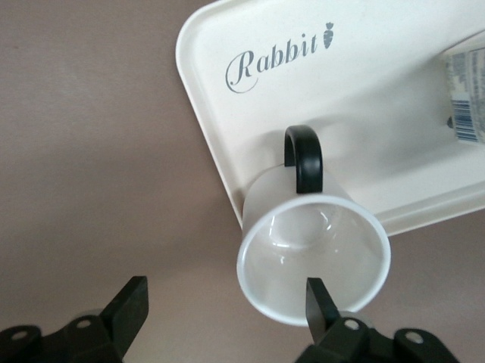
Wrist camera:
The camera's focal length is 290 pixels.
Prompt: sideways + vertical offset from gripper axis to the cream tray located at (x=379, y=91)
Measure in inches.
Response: 4.5 in right / 5.1 in up

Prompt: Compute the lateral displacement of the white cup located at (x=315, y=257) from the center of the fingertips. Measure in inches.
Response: 2.9 in right

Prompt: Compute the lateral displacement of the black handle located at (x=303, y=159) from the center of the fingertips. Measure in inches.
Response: 1.8 in right

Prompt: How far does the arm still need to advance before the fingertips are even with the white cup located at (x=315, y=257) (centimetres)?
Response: approx. 9.5 cm

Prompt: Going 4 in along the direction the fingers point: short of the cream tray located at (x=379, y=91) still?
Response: no

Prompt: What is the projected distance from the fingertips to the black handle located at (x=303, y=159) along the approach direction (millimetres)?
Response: approx. 15 mm

